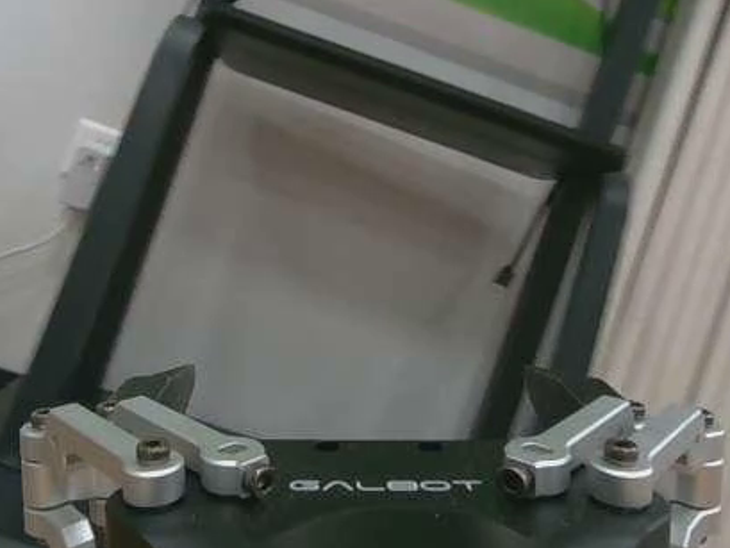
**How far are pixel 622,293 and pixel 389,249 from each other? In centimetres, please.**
Straight line: 32.1 centimetres.

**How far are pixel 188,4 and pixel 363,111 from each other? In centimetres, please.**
Straight line: 27.7 centimetres.

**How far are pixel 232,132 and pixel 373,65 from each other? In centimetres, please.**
Straight line: 33.9 centimetres.

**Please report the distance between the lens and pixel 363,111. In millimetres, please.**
Roughly 903 millimetres.

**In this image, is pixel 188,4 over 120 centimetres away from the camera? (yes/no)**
no

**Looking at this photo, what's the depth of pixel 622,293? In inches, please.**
Close to 37.2 inches.

